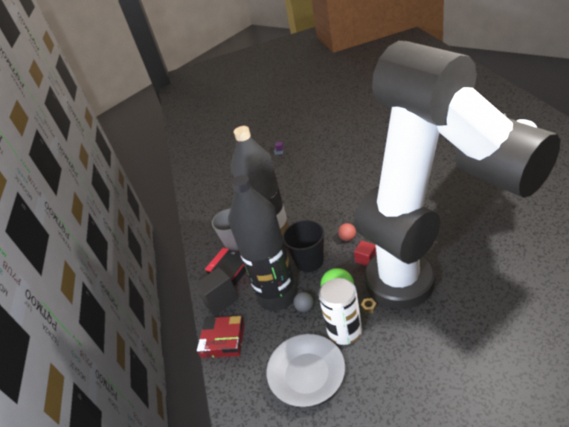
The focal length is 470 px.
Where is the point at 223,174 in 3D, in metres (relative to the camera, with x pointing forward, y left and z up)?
(1.384, 0.181, 0.116)

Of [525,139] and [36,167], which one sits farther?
[36,167]

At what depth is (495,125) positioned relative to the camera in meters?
0.702

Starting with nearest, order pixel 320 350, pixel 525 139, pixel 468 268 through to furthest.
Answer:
pixel 525 139, pixel 320 350, pixel 468 268

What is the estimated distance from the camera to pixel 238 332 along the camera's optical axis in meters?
0.914

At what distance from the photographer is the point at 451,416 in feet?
2.449

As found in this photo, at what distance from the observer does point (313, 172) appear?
4.281 feet

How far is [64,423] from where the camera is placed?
0.980 metres

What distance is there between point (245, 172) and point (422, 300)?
0.429 meters

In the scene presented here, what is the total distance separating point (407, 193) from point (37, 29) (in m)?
1.571

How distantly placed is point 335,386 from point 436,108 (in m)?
0.483

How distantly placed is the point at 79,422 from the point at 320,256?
65.5 centimetres

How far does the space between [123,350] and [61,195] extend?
1.691 ft

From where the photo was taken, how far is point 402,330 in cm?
87.8

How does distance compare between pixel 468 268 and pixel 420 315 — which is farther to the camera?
pixel 468 268

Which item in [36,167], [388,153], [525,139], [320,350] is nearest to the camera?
[525,139]

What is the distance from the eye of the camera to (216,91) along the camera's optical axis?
1.821 metres

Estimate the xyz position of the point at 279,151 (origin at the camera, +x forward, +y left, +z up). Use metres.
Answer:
(1.399, 0.016, 0.186)

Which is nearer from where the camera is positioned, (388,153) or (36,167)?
(388,153)

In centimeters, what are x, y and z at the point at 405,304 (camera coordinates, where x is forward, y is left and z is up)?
(89.9, -23.3, -17.5)

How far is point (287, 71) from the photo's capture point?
183.2cm

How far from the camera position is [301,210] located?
1.191 metres

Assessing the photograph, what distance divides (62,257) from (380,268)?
33.50 inches
